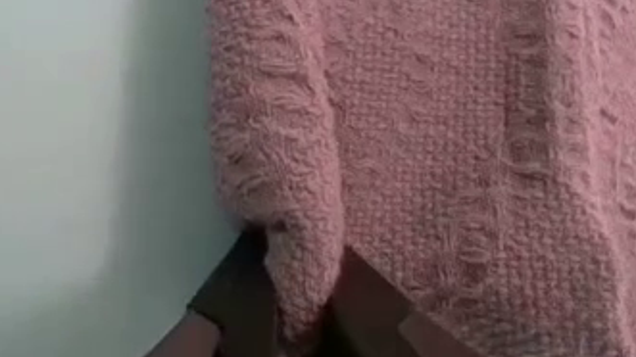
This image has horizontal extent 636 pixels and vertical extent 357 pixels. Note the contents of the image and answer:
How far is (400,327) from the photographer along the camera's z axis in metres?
0.073

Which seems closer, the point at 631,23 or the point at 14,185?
the point at 14,185

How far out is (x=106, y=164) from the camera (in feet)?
0.332

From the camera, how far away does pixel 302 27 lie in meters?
0.113

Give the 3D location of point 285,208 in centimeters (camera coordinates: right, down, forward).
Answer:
(-0.6, 0.5, 10.0)

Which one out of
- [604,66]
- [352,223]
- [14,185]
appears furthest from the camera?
[604,66]

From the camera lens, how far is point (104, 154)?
0.332 ft

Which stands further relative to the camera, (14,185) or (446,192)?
(446,192)

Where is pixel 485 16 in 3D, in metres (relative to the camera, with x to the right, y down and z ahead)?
(0.037, -0.037, 0.146)

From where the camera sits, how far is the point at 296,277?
0.285 ft

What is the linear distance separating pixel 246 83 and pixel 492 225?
0.060 metres

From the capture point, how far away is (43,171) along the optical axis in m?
0.094

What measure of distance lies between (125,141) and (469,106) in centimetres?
7.5

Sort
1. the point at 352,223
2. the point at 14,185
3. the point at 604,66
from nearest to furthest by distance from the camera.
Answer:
1. the point at 14,185
2. the point at 352,223
3. the point at 604,66

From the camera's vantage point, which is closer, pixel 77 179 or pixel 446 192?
pixel 77 179

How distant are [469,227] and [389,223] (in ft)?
0.055

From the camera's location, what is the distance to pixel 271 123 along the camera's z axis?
105 mm

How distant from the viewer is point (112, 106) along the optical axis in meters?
0.103

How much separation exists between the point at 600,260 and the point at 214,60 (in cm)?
8.8

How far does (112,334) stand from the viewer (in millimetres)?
98

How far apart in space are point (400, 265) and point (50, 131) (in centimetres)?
7.2

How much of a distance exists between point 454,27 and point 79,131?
0.283 ft

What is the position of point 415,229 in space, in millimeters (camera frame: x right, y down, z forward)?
(19, 10, 130)
